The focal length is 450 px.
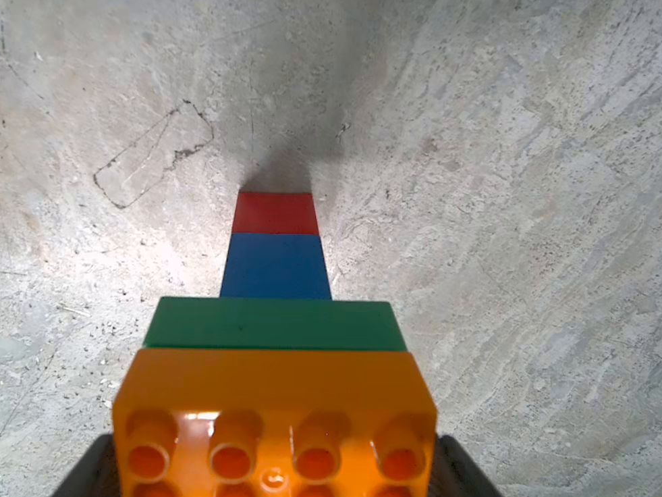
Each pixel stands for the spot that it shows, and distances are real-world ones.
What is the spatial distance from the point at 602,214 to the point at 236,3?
0.179 meters

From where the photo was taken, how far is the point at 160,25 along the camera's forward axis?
0.524ft

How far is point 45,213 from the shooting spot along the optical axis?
7.25 inches

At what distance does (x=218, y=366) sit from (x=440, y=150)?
136 mm

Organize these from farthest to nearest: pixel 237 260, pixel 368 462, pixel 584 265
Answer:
1. pixel 584 265
2. pixel 237 260
3. pixel 368 462

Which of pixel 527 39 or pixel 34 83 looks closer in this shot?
pixel 34 83

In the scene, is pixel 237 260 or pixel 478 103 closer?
pixel 237 260

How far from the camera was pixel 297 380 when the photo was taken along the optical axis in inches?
3.83

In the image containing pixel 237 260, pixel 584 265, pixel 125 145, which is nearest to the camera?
pixel 237 260

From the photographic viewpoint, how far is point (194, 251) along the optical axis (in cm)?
20.1

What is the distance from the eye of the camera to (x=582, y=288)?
23.5 centimetres

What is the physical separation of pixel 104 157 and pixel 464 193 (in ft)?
0.507

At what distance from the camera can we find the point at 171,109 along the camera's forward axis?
0.569 feet

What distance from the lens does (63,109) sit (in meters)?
0.167

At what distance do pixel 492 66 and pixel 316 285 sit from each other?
0.110 metres

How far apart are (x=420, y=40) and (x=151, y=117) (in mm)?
110

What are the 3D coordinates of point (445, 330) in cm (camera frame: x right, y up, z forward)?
(5.4, -3.6, 23.6)

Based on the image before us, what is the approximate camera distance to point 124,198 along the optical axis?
0.186m

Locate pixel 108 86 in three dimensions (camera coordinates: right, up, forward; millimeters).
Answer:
(-88, 60, 166)

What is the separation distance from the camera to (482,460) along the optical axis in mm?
278

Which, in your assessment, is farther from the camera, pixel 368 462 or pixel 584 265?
pixel 584 265

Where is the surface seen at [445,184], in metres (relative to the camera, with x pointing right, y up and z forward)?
(0.048, 0.026, 0.203)

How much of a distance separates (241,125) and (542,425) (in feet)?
0.717
